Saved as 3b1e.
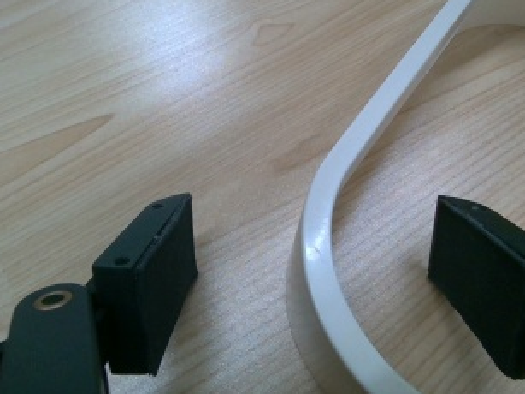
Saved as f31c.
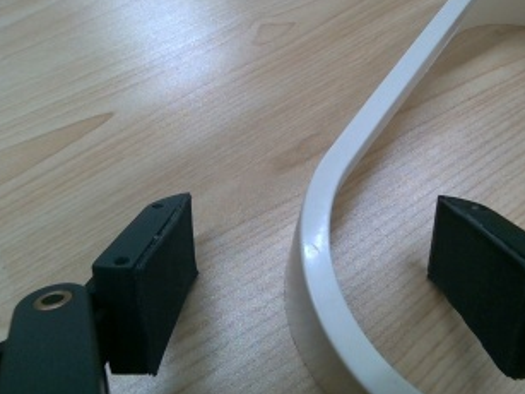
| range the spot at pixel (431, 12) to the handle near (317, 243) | 14.1 centimeters |
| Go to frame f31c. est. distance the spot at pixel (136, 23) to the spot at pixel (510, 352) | 17.4 centimeters |
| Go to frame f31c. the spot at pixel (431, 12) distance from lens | 16.1 centimeters |
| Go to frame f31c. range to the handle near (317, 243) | 7.5 centimeters |
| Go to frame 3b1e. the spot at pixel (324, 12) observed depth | 16.4 centimeters |
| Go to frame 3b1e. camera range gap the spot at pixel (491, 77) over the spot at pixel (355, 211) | 2.6 centimeters |
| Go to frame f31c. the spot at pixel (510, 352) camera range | 6.5 centimeters |
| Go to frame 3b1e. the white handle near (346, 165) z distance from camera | 8.6 centimeters |
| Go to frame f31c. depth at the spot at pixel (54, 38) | 16.0 centimeters |
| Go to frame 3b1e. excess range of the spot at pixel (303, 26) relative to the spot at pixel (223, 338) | 6.1 centimeters |
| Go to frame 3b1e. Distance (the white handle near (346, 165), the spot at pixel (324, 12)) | 10.8 centimeters |
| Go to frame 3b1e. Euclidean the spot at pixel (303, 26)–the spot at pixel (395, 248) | 10.5 centimeters |
